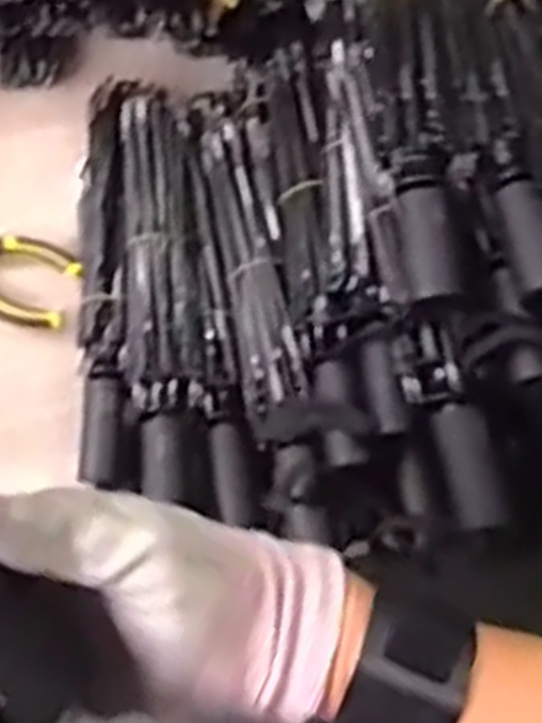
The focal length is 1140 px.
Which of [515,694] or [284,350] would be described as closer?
[515,694]

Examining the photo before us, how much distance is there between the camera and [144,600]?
35.9 centimetres

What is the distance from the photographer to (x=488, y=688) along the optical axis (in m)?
0.402

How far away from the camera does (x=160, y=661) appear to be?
1.241 ft

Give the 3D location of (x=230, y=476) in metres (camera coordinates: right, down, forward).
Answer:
(-0.026, 0.068, 0.716)

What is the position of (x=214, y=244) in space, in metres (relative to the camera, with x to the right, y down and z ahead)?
(-0.036, -0.074, 0.721)

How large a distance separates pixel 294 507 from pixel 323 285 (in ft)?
0.418

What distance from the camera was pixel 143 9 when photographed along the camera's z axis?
0.723 meters

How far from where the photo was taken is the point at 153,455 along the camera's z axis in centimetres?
69.2

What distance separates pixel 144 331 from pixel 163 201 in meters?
0.085

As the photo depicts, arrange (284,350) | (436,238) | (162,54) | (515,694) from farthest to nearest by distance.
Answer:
(162,54), (284,350), (436,238), (515,694)

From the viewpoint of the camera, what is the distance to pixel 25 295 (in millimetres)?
772

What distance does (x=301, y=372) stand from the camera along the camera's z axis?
26.91 inches

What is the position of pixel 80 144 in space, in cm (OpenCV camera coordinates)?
(-13.9, -15.7, 80.8)

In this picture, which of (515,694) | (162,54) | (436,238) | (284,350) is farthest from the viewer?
(162,54)

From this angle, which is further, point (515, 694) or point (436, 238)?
point (436, 238)

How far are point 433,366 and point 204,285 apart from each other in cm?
16.8

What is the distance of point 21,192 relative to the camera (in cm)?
81.5

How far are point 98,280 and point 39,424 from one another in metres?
0.112

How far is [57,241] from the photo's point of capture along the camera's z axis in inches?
32.01

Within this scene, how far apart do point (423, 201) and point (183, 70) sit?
0.903 feet

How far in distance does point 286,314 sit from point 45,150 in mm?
243
